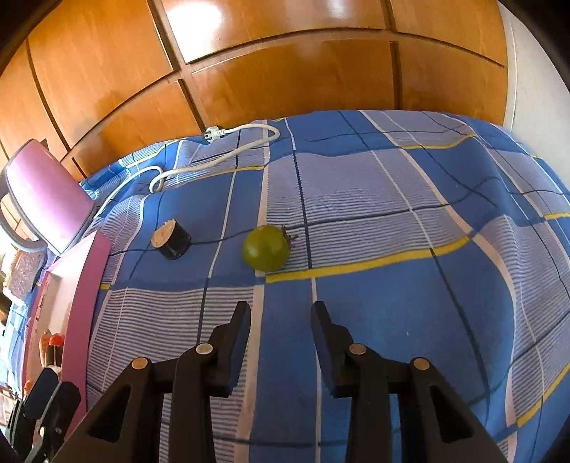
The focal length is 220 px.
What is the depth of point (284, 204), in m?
0.200
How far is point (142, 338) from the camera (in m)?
0.141
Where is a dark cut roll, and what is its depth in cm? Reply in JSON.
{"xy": [171, 239], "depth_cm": 17.9}
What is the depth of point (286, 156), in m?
0.246
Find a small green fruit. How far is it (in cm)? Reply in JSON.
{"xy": [266, 248], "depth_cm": 14.4}
